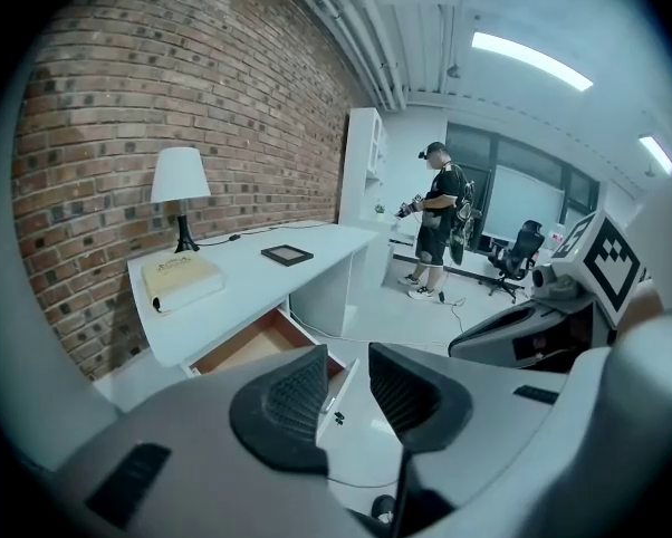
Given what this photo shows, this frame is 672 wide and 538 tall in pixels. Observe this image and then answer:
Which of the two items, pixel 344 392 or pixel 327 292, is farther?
pixel 327 292

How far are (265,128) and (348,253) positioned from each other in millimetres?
870

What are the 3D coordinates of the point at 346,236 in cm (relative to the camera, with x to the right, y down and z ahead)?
(6.2, -19.5, 97.7)

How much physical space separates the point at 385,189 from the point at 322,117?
1.731 meters

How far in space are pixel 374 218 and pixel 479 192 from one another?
232.7 cm

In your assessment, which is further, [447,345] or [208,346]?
[447,345]

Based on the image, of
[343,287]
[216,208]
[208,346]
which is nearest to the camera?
[208,346]

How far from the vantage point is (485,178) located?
214.0cm

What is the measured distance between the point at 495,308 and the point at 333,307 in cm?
206.5

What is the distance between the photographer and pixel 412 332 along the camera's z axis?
50.24 inches

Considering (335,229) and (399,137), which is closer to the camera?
(335,229)

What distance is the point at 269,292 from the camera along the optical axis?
369mm

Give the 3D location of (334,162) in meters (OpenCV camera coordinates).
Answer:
(-0.026, -1.069, 1.516)

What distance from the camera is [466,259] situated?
247.9 centimetres

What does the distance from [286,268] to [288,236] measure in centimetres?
39.9

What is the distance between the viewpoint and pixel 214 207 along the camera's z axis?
685mm

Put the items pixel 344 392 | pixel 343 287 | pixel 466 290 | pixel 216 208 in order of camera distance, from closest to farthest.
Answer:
pixel 344 392 < pixel 216 208 < pixel 343 287 < pixel 466 290

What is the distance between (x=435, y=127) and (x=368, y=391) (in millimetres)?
3476

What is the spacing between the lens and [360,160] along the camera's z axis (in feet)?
4.944

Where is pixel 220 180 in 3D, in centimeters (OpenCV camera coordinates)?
(-55.6, -41.8, 66.3)

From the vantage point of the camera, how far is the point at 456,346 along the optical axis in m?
0.128

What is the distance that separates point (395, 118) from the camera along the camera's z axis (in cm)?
210.7

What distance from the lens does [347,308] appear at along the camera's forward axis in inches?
55.14
